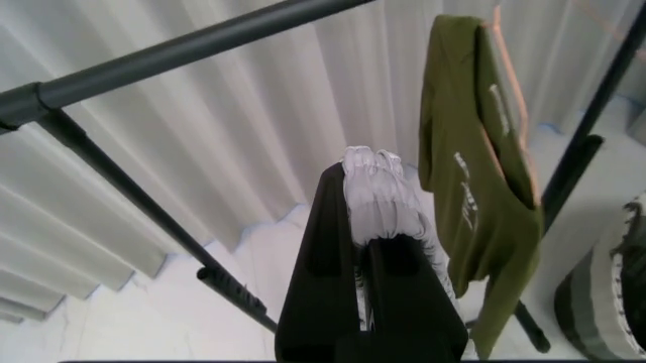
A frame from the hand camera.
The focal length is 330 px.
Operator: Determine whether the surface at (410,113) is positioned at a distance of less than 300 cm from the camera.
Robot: Yes
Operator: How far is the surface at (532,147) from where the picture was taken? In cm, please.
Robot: About 149.4 cm
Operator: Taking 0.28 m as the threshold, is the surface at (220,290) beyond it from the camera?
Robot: Yes
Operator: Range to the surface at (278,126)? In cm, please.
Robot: About 113.3 cm
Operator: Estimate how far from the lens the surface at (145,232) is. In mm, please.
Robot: About 1397 mm
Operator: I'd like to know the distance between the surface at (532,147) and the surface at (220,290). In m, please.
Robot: About 1.495 m
